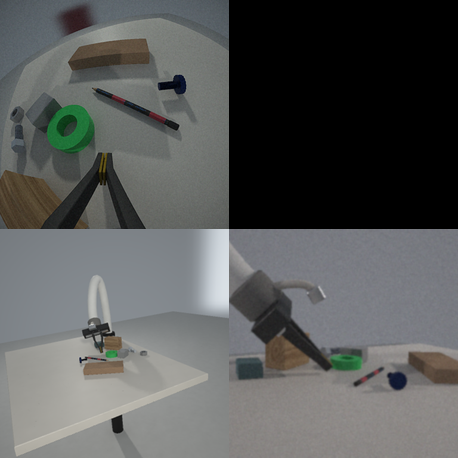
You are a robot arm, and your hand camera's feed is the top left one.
Measure the sideways offset of the roll of tape from the jaws.
A. left: 3.3 centimeters
B. right: 3.3 centimeters
Answer: A
Is the box located at (x=110, y=54) or the bolt located at (x=175, y=84) nearer my end effector?
A. the bolt
B. the box
Answer: A
how much left or right till im lined up with the nut
A. right: 19.2 centimeters
B. left: 19.2 centimeters
Answer: B
State the distance between the gripper fingertips and the pencil.
A. 5.0 centimeters
B. 7.5 centimeters
Answer: B
